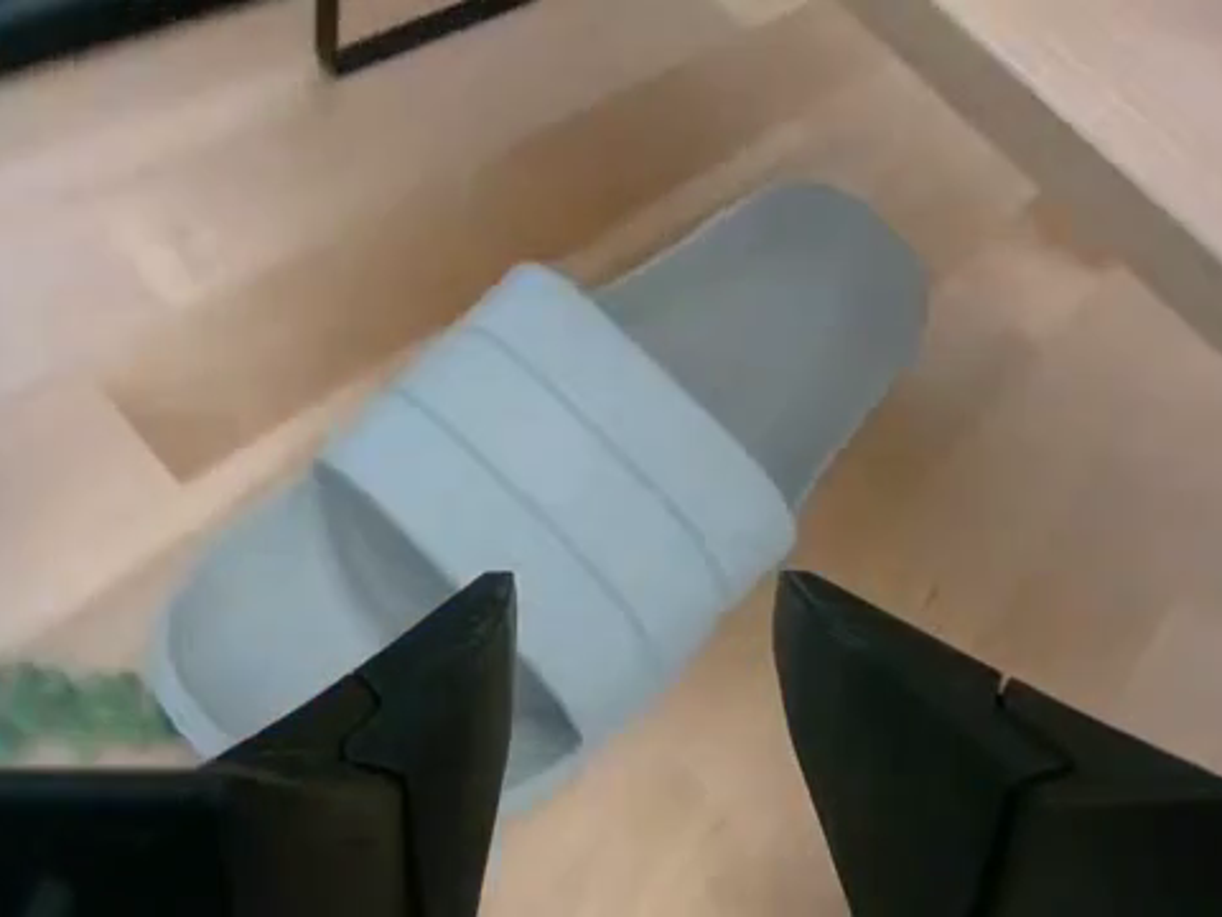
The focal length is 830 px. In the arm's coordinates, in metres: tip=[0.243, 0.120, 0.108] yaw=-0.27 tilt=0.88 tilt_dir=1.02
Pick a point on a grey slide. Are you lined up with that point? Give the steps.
Grey slide: at (596, 444)
Where the gripper would land if lowered vertically: (443, 748)
Error right in the image ≈ 0.019 m
Error up in the image ≈ 0.058 m
Image right, in the arm's axes = (cos(yaw), sin(yaw)) = (cos(-0.27), sin(-0.27)) = (0.964, -0.267)
Image up, in the arm's axes = (-sin(yaw), cos(yaw)) = (0.267, 0.964)
Move = error right × image right + error up × image up = 0.019 × (0.964, -0.267) + 0.058 × (0.267, 0.964) = (0.034, 0.051) m
Goal = tip + move = (0.243, 0.120) + (0.034, 0.051) = (0.277, 0.171) m
Length of the move = √(0.034² + 0.051²) = 0.061 m
Lined up (within 0.02 m)? 0.061 ≥ 0.02, so no
